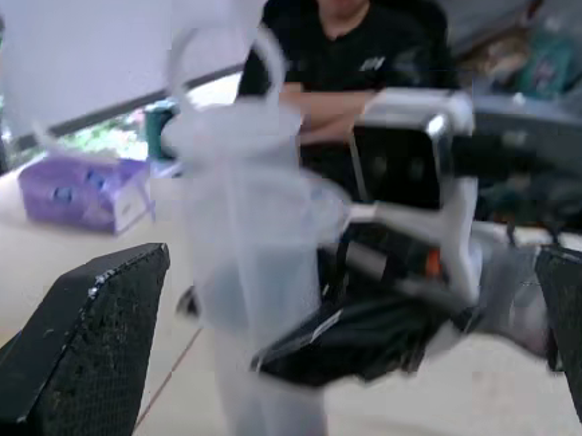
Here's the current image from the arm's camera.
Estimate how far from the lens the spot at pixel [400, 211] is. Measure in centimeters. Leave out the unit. 23.6
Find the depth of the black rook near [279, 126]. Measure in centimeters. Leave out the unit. Not visible
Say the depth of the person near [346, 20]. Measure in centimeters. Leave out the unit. 119.9
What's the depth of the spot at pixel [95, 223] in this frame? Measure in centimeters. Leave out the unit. 60.8
